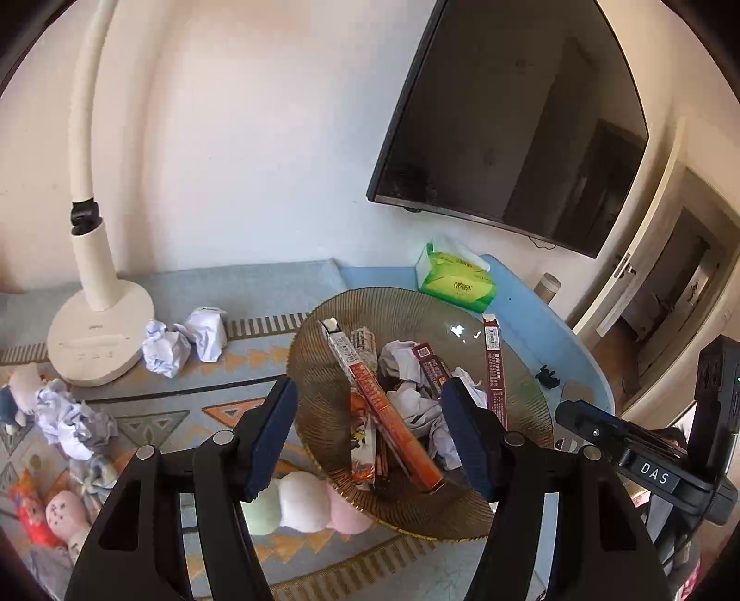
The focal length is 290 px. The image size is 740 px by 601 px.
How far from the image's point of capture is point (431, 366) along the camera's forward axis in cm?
25.7

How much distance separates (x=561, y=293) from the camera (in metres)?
1.13

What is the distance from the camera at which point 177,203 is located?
275 mm

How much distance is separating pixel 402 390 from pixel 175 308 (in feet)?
0.91

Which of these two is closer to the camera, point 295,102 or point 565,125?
point 295,102

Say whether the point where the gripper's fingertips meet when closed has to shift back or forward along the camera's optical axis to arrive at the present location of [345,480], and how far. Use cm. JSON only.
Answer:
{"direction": "forward", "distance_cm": 5.4}

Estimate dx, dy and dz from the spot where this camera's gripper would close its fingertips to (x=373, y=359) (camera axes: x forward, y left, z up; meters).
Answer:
(0.143, -0.007, -0.015)

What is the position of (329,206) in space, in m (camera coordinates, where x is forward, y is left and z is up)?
(0.383, 0.053, 0.145)

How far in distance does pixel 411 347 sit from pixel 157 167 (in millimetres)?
352

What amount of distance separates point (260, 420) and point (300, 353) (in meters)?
0.14

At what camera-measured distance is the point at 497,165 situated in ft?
1.04

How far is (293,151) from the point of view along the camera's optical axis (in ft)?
1.00

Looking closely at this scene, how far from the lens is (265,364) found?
281 millimetres

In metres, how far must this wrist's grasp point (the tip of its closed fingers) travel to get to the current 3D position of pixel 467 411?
0.06

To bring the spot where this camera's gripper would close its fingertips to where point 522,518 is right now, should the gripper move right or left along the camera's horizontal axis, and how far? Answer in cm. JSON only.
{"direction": "right", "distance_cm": 3.5}

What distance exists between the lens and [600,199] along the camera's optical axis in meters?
0.52

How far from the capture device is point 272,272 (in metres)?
0.39

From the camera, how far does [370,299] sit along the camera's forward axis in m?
0.31

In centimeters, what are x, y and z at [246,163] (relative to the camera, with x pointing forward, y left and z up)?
(28.7, 14.4, 17.4)

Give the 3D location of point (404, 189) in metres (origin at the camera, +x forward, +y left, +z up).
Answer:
(0.290, -0.041, 0.130)

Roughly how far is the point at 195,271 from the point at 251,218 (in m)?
0.11

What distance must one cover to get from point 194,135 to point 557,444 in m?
0.52

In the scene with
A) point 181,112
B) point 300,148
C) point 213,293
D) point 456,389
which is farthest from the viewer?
point 213,293

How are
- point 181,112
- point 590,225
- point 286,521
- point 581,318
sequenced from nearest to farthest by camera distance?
point 286,521 → point 181,112 → point 590,225 → point 581,318

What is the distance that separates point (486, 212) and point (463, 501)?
1.196 ft

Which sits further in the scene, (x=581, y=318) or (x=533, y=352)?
(x=581, y=318)

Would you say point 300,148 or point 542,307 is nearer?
point 300,148
